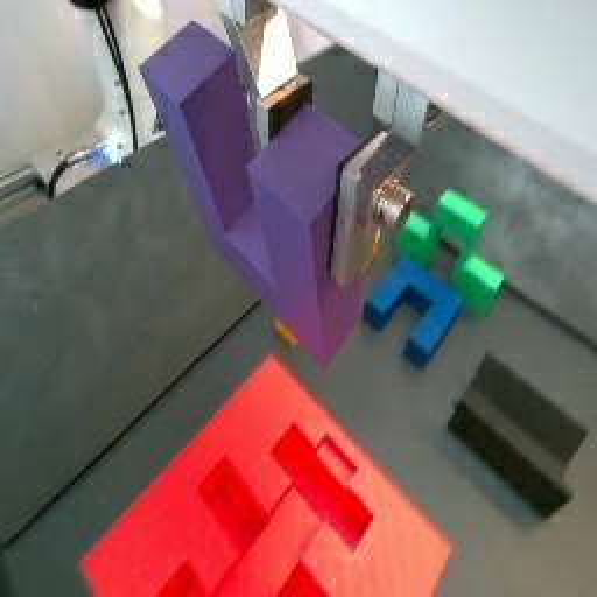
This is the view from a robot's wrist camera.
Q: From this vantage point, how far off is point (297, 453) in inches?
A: ~15.8 inches
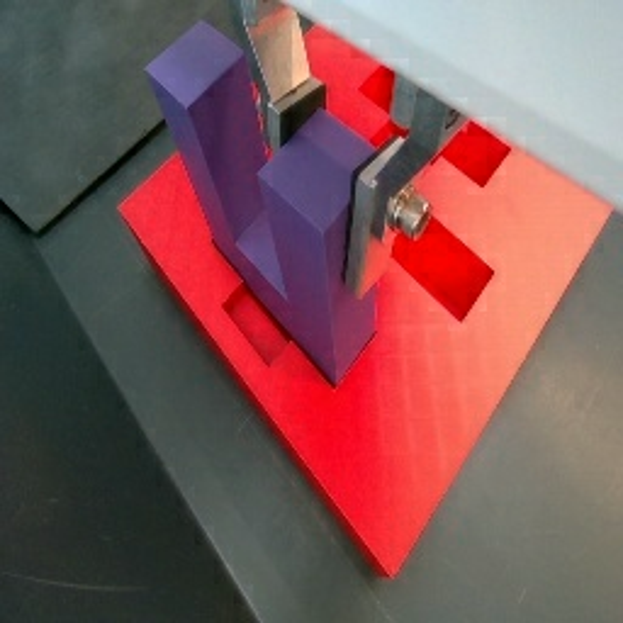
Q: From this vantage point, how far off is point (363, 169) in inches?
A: ~4.7 inches
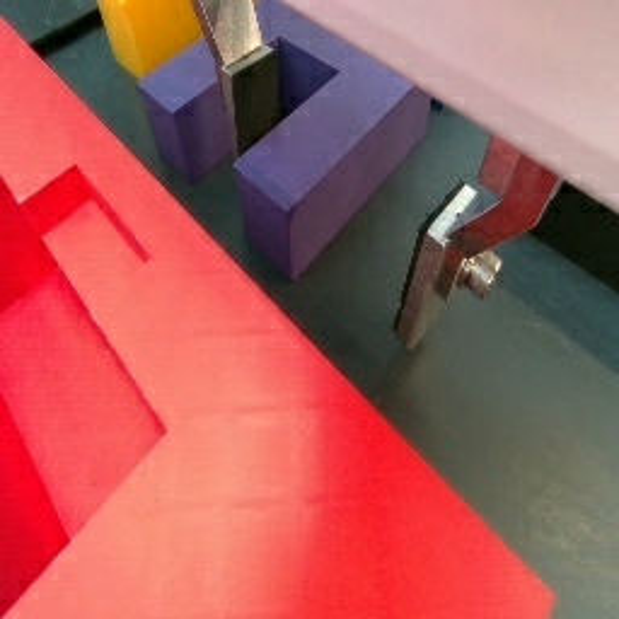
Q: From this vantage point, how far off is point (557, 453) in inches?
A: ~4.8 inches
